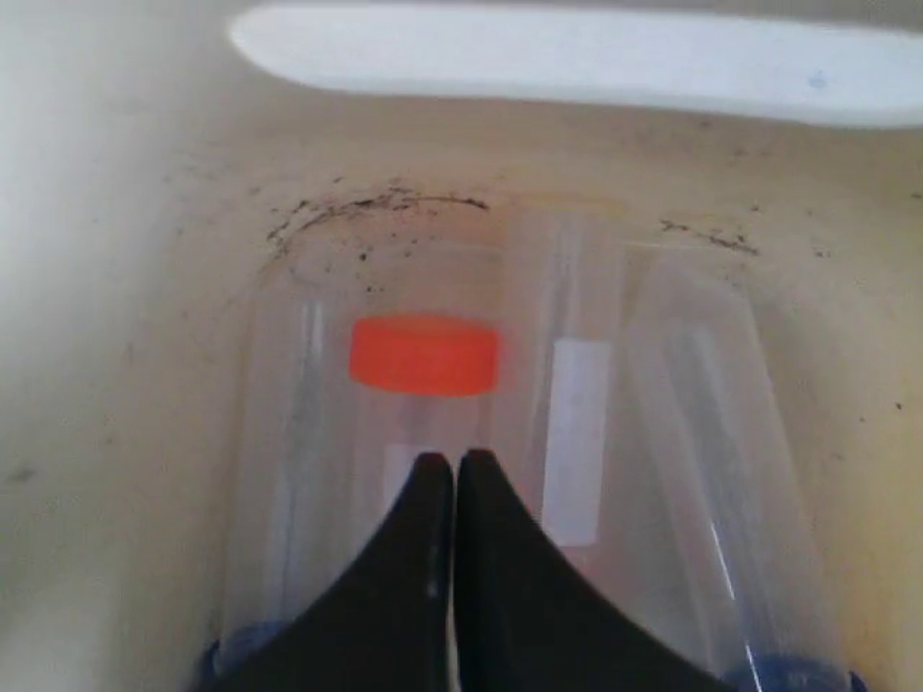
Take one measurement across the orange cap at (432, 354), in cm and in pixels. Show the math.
True span ≈ 3.5 cm
Opposite edges: (349, 350), (499, 358)
Span in the image = √((499 − 349)² + (358 − 350)²) = 150 px
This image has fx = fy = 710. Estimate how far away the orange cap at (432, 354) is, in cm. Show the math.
Depth = focal length × true span / span in the image = 710 × 3.5 / 150 = 16.6 cm
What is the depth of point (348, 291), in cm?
18.1
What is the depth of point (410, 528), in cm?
9.1
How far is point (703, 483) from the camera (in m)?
0.17
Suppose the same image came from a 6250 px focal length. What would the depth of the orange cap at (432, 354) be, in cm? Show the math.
Depth = focal length × true span / span in the image = 6250 × 3.5 / 150 = 145.8 cm
